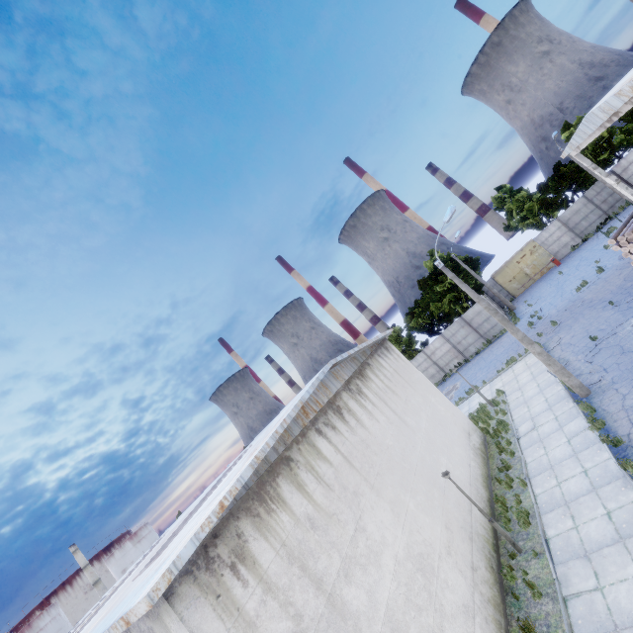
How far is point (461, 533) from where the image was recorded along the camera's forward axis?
1072 centimetres

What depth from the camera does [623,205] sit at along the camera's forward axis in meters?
32.6

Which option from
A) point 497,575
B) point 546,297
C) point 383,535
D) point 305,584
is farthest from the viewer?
point 546,297

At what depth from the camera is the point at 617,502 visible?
9.41 meters

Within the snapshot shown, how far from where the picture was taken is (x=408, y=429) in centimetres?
1350

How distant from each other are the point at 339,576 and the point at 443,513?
5.50 metres

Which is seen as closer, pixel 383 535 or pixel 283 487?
pixel 283 487

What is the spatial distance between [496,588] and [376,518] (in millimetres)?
4862

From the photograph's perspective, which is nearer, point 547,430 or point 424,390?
point 547,430

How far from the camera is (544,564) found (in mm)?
9672

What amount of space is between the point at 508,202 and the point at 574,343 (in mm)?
39286

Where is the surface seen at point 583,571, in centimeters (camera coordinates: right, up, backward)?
(729, -697, -866)

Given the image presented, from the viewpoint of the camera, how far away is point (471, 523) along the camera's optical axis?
1145cm

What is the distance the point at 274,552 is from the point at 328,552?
1.48m

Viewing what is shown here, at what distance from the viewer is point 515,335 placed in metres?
14.9

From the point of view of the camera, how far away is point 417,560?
877 centimetres

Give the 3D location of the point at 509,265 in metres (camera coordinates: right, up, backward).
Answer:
(23.06, 6.08, -37.75)

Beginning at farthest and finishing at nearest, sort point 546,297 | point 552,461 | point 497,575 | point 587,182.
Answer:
point 587,182, point 546,297, point 552,461, point 497,575

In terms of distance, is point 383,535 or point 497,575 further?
point 497,575

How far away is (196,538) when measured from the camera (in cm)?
540

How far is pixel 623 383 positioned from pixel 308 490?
547 inches

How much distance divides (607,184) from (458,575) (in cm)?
3992

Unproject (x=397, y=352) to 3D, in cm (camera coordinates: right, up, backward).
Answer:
(487, -218, -1911)
